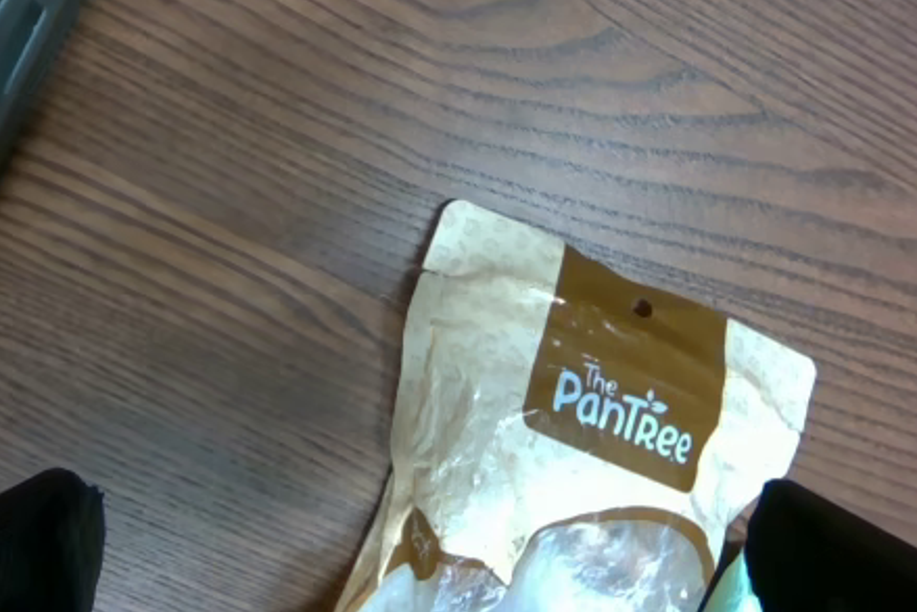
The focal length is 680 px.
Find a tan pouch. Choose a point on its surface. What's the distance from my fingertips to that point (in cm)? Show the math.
Where the fingertips would meet: pixel (408, 511), depth ≈ 9.5 cm
Tan pouch: pixel (602, 408), depth ≈ 21.6 cm
Forward = object depth - fingertip depth = 21.6 - 9.5 = 12.1 cm
Right of the fingertips ≈ 6.1 cm
Down from the fingertips ≈ 1.0 cm
Straight-line distance = √(forward² + right² + down²) = √(12.1² + 6.1² + 1.0²) = 13.6 cm
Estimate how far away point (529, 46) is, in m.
0.23
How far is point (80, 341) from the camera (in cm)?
22.8
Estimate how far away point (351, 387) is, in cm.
23.8
